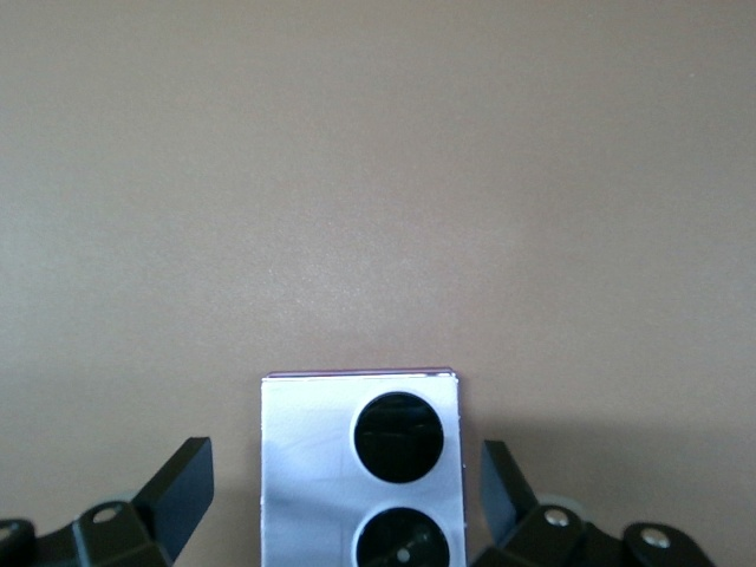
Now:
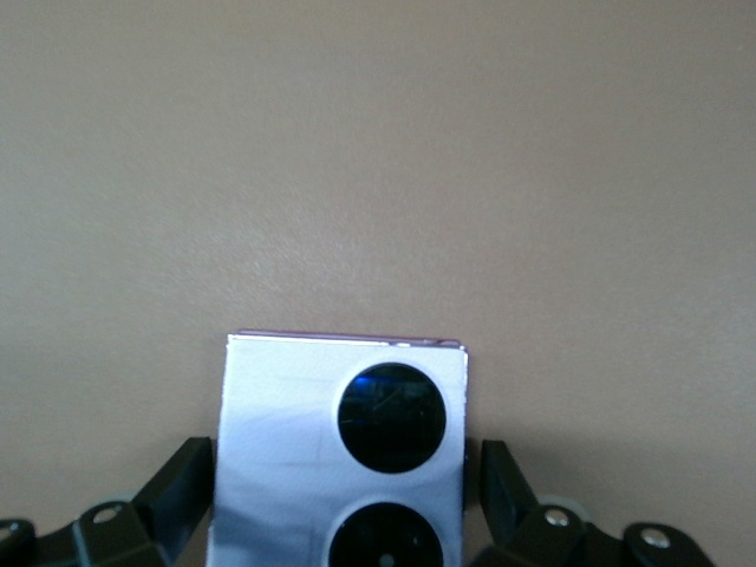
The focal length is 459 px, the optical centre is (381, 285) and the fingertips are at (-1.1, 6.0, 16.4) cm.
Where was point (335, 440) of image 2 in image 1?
[354, 459]
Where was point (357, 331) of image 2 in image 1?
[366, 365]
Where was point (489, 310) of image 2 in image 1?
[479, 336]
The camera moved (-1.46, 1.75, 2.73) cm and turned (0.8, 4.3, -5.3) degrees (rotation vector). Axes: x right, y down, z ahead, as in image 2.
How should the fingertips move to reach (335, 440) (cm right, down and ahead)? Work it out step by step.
Match in image 1: (354, 459)
Lens distortion: small
Without the rotation = (354, 459) rotated by (-0.8, -4.3, 5.3) degrees = (302, 463)
Shift in x = 302 - 335 = -33 px
Pixels from centre = 302 - 381 = -79 px
Depth = (focal length * move right - pixels from centre * move ahead) / shift = (459 * (-1.46) - (-79) * 2.73) / (-33) = (-670.14 - (-215.67)) / (-33) = -454.47 / (-33) = 13.8 cm
Right of the camera = (x - centre x) * depth / focal length = (335 - 381) * 13.8 / 459 = -1.4 cm
Down from the camera = (y - centre y) * depth / focal length = (440 - 285) * 13.8 / 459 = 4.7 cm
From the fingertips = (right, down, depth) - fingertips = (-1.4, 4.7, 13.8) - (-1.1, 6.0, 16.4) = (-0.3, -1.3, -2.6) cm
Between the fingers? maybe
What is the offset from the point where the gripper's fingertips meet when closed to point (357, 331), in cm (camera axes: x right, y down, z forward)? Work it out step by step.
Match in image 1: (366, 365)
Lens distortion: small
Without the rotation = (366, 365) rotated by (-0.8, -4.3, 5.3) degrees = (324, 369)
Shift in y = 369 - 331 = 38 px
Pixels from centre = 369 - 285 = 84 px
Depth = (focal length * move down - pixels from centre * move ahead) / shift = (459 * 1.75 - 84 * 2.73) / 38 = (803.25 - 229.32) / 38 = 573.93 / 38 = 15.1 cm
Right of the camera = (x - centre x) * depth / focal length = (357 - 381) * 15.1 / 459 = -0.8 cm
Down from the camera = (y - centre y) * depth / focal length = (331 - 285) * 15.1 / 459 = 1.5 cm
From the fingertips = (right, down, depth) - fingertips = (-0.8, 1.5, 15.1) - (-1.1, 6.0, 16.4) = (0.3, -4.5, -1.3) cm
Between the fingers? no
